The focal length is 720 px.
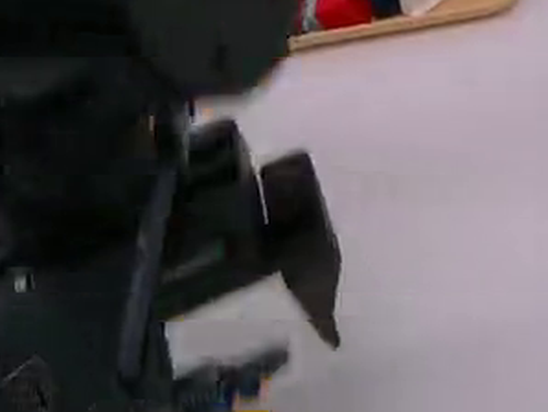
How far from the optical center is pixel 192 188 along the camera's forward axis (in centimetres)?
23.7

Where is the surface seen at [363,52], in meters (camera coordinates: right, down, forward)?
(0.064, -0.111, 0.513)

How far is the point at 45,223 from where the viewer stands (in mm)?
225

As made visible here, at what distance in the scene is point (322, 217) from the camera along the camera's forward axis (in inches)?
9.50

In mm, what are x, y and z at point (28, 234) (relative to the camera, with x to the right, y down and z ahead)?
(-71, 8, 229)

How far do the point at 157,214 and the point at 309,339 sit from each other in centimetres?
18.3

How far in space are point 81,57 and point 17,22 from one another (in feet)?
0.049

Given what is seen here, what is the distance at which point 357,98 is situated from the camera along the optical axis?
0.486 m

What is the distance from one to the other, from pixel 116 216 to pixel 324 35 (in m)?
0.327

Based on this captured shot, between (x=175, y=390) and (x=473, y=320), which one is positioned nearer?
(x=175, y=390)

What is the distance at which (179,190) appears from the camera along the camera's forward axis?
0.771 ft

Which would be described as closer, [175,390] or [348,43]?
[175,390]

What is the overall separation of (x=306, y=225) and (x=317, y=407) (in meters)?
0.149

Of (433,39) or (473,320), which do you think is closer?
(473,320)

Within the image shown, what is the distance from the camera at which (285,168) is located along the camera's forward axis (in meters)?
0.260

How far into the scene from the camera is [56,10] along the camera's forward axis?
0.152 meters

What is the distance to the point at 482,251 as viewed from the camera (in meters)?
0.388

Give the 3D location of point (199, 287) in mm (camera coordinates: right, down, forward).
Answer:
(-23, 25, 240)

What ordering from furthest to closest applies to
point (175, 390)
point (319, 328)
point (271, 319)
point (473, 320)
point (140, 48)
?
point (271, 319) > point (473, 320) > point (319, 328) > point (175, 390) > point (140, 48)

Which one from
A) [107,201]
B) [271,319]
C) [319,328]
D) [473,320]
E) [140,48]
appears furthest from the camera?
[271,319]

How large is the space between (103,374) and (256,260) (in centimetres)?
6.4

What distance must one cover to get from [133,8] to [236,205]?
101mm

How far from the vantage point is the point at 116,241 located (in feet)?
0.737
